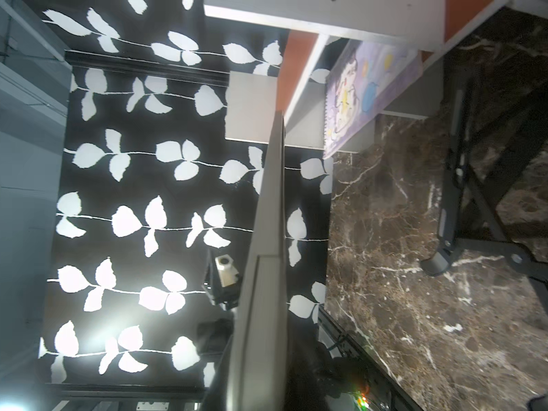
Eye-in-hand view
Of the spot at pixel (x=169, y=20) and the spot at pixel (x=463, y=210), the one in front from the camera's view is the spot at pixel (x=463, y=210).
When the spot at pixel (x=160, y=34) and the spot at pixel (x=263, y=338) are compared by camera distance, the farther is the spot at pixel (x=160, y=34).
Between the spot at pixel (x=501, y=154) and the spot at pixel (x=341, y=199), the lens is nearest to the spot at pixel (x=501, y=154).
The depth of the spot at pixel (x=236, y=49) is 27.2in.
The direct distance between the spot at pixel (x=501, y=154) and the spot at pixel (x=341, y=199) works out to 17.4in.
